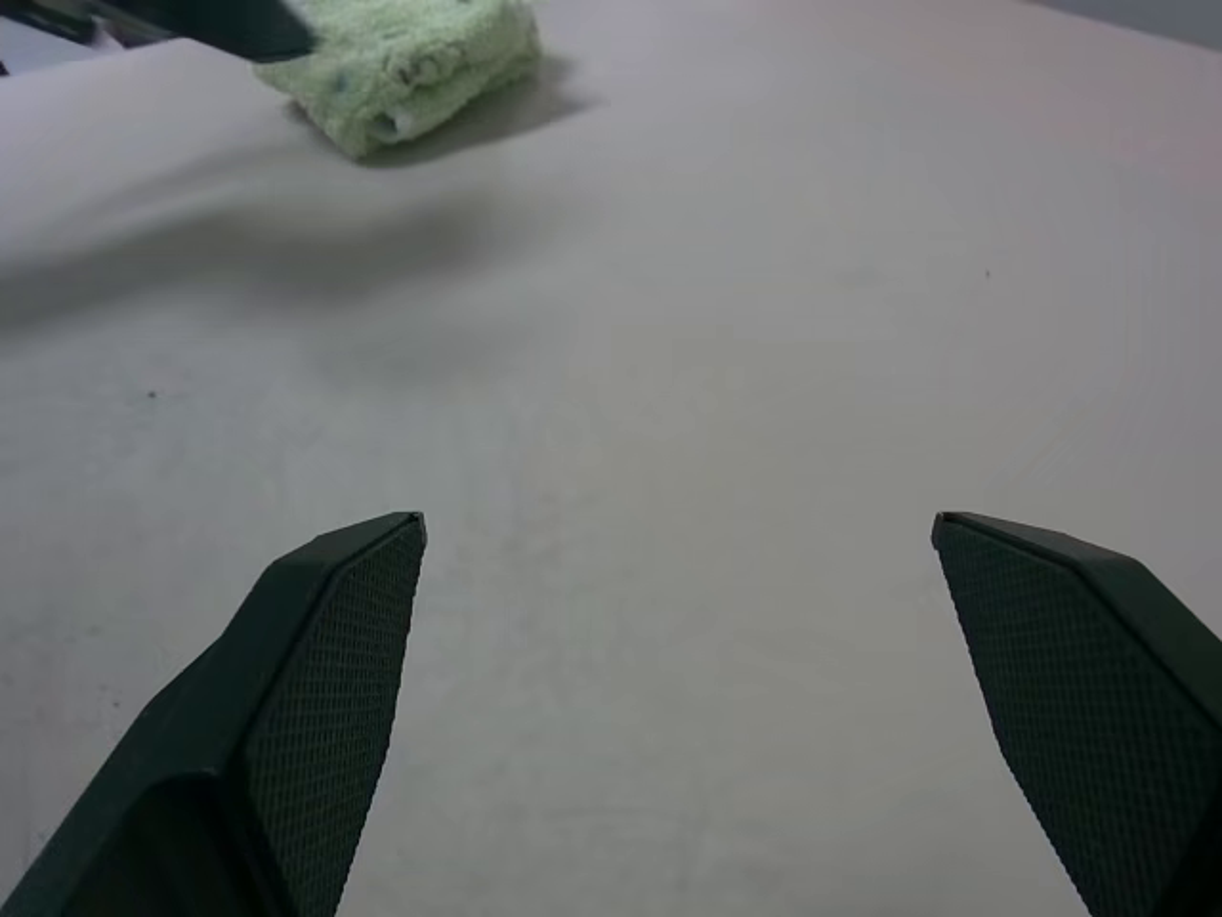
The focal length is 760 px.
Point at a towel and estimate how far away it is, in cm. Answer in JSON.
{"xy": [396, 65], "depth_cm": 35.4}
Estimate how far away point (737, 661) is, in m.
0.174
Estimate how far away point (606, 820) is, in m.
0.153
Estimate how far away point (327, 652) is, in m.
0.070
